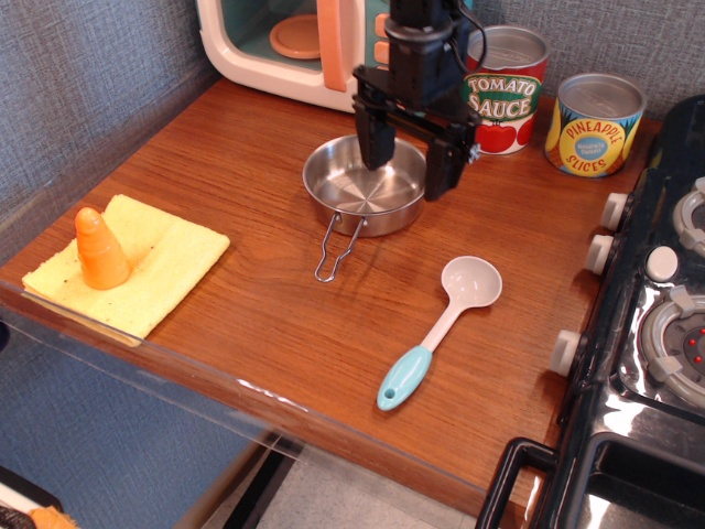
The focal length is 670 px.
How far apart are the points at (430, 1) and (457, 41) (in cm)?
4.3
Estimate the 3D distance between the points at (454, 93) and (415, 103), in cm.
2.9
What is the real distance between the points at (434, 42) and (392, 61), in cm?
3.4
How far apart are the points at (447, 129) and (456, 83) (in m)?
0.04
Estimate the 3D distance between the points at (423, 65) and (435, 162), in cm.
6.0
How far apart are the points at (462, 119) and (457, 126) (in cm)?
1.5
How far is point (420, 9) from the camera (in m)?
0.38
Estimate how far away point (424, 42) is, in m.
0.38
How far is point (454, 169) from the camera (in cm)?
44.4
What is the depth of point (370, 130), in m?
0.45
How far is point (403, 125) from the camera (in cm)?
43.8
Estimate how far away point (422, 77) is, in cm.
39.9
